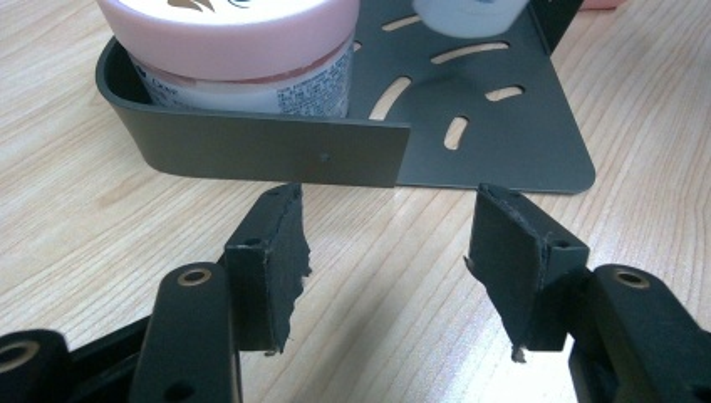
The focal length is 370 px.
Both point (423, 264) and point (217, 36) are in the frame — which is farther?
point (423, 264)

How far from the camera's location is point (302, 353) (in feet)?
0.42

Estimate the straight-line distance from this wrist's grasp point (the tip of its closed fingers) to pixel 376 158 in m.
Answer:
0.04

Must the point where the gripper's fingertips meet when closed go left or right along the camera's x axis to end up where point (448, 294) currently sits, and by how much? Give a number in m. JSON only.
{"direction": "right", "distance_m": 0.027}

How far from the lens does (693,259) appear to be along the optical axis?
6.30 inches

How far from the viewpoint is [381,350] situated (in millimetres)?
132

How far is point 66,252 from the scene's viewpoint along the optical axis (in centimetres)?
14.2

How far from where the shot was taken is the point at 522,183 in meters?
0.17

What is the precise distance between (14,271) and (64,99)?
0.09m

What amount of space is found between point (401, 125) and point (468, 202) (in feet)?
0.18

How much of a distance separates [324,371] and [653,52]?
11.21 inches

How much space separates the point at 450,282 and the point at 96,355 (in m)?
0.12

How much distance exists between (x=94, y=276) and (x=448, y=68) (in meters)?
0.20

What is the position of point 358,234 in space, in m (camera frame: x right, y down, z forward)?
(0.001, 0.014, 0.155)

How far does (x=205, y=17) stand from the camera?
10.8 centimetres

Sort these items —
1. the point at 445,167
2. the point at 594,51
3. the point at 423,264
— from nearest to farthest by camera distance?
the point at 423,264 → the point at 445,167 → the point at 594,51

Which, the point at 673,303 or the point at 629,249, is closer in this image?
the point at 673,303

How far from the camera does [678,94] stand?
0.22 meters

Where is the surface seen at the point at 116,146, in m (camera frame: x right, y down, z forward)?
(-0.112, -0.026, 0.170)

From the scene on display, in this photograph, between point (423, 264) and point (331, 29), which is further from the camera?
point (423, 264)

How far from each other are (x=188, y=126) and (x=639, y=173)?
213 mm

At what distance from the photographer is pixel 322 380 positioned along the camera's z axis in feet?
0.41

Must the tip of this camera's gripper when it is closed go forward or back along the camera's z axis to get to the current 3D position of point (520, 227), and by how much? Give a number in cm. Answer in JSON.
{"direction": "back", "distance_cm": 3.5}

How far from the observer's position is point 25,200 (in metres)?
0.15

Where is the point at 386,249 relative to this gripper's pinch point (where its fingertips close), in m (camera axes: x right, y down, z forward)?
(0.003, 0.012, 0.039)

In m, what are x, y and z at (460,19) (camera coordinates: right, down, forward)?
(0.049, -0.085, 0.169)

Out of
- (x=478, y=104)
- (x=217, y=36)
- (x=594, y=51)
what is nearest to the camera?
(x=217, y=36)
